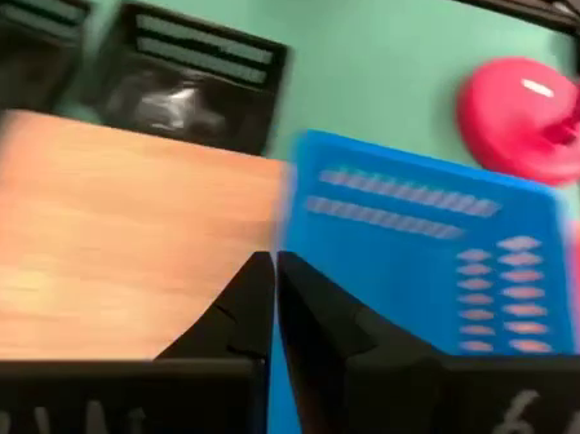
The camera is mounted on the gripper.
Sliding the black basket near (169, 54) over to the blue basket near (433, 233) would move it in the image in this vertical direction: down.
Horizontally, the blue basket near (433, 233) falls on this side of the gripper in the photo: right
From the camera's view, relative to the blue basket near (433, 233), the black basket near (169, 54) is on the left.
